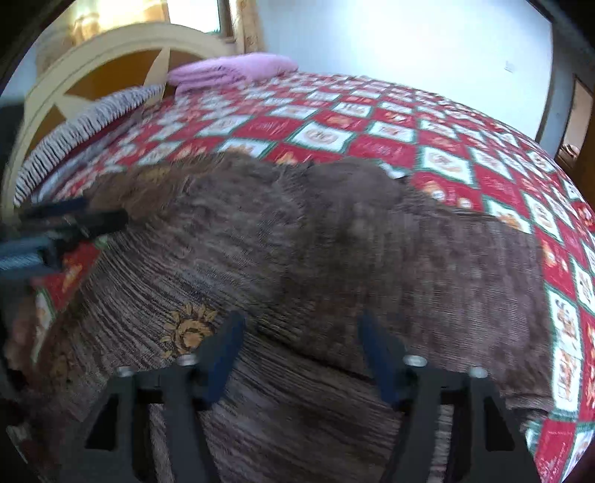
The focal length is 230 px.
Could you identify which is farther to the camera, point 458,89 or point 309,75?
point 458,89

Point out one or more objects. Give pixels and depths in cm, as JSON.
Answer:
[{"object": "orange flower motif", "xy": [186, 329], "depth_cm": 13.8}]

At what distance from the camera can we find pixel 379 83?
0.73m

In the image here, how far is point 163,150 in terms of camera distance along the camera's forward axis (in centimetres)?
35.1

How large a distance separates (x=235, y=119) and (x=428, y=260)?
42.4 centimetres

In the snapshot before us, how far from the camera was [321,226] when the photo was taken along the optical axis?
18.5 centimetres

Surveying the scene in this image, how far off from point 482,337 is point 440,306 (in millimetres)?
41

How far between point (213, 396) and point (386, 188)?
8.55 inches

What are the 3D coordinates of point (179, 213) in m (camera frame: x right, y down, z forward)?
(-0.120, -0.042, 0.204)

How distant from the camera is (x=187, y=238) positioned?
18.8cm

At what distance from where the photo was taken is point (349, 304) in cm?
14.1

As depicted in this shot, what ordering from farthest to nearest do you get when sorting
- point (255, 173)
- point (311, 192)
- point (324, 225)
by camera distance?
point (255, 173) → point (311, 192) → point (324, 225)

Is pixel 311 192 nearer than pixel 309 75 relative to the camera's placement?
Yes

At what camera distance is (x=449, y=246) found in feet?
0.52

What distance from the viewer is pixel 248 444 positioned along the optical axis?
0.09m

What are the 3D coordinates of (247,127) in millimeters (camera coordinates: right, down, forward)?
(-91, -226, 351)

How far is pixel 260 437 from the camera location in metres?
0.10

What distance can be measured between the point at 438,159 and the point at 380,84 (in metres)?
0.75
